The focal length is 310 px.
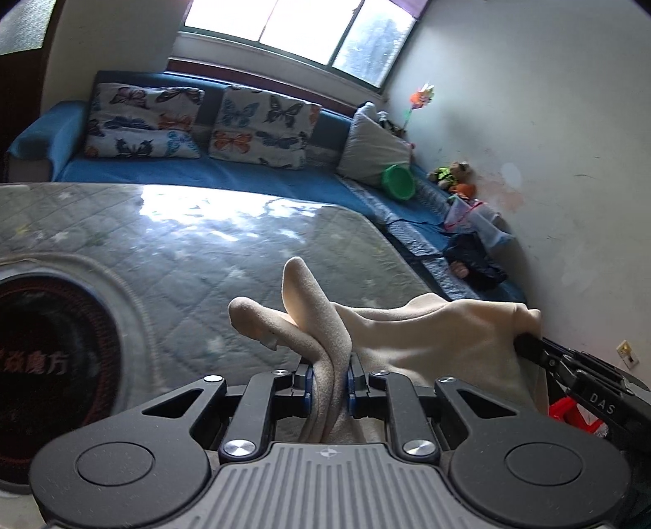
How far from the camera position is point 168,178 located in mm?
1158

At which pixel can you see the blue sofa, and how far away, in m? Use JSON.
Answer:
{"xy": [228, 172], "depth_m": 1.417}

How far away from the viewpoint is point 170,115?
1317mm

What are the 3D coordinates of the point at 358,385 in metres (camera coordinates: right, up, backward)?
(0.012, -0.044, -0.106)

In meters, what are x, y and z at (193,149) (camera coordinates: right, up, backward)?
(-0.668, 0.593, -1.392)

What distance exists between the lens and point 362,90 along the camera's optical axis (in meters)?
2.630

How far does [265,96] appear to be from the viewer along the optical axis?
61.30 inches

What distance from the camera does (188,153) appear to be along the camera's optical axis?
1.368 m

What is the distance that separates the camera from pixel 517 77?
164.2cm

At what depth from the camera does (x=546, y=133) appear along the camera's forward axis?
1.542 m

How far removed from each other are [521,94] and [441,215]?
45.49 inches

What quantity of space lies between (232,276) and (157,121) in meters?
1.389

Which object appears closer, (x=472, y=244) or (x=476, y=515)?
(x=476, y=515)

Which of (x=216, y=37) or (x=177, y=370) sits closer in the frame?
(x=177, y=370)

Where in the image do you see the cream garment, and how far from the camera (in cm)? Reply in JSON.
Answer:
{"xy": [431, 338], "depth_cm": 21.0}

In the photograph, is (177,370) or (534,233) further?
(534,233)

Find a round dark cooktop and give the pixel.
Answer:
(42, 363)

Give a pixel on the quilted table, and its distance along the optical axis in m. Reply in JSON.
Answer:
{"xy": [195, 259], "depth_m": 0.368}

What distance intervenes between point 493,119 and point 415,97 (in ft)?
2.101

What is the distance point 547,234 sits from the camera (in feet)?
5.266

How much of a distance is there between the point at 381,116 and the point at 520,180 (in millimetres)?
1131
